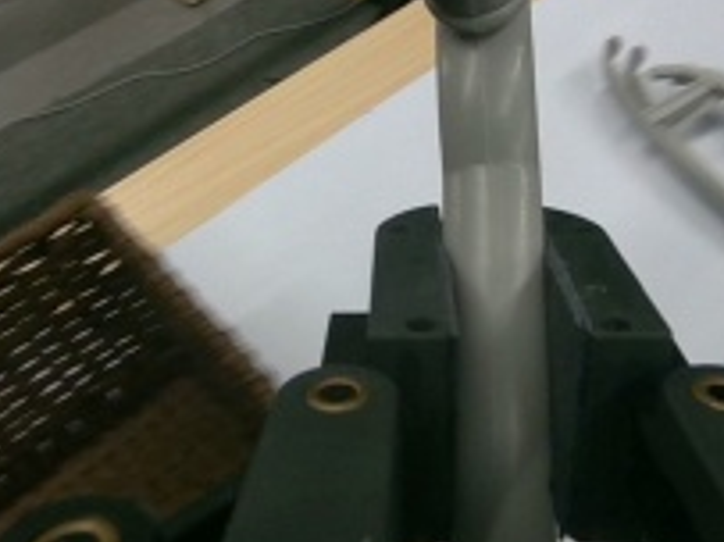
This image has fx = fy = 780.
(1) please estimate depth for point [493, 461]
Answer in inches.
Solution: 3.4
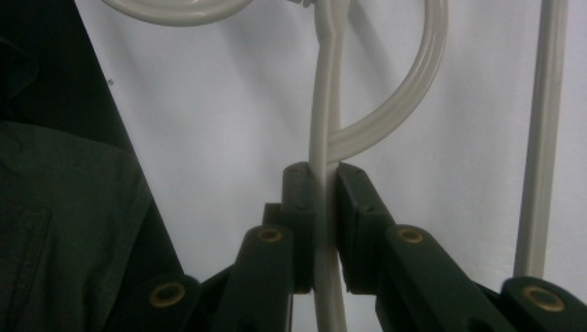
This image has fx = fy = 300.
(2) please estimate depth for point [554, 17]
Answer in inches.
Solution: 6.5
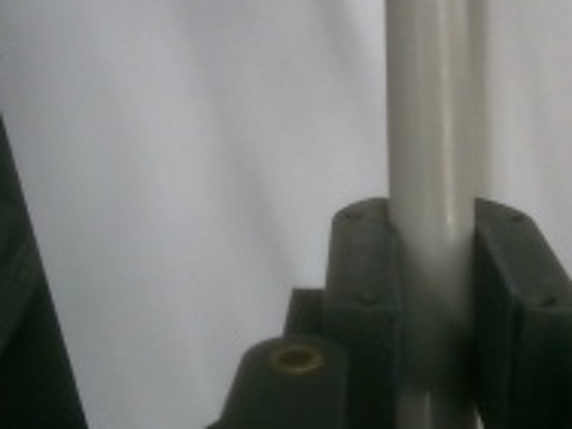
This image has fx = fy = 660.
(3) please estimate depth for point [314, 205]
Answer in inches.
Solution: 7.3
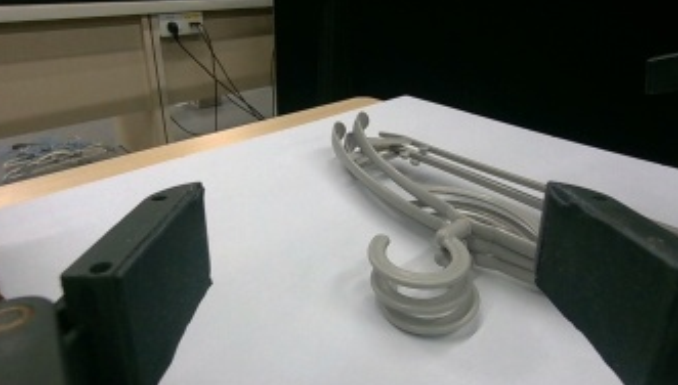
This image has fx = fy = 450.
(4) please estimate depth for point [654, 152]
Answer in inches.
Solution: 33.2
